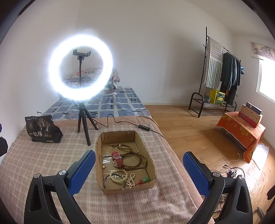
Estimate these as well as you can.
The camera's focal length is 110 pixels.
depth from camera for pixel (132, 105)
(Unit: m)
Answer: It's about 0.985 meters away.
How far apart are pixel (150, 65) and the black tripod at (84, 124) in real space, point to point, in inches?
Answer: Straight line: 60.4 inches.
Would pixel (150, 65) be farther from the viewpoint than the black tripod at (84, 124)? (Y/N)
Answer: Y.
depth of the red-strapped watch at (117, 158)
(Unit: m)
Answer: The camera is 0.331 meters from the red-strapped watch at (117, 158).
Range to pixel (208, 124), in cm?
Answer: That's 142.9 centimeters.
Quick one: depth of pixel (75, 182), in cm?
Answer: The camera is 6.3 centimeters from pixel (75, 182).
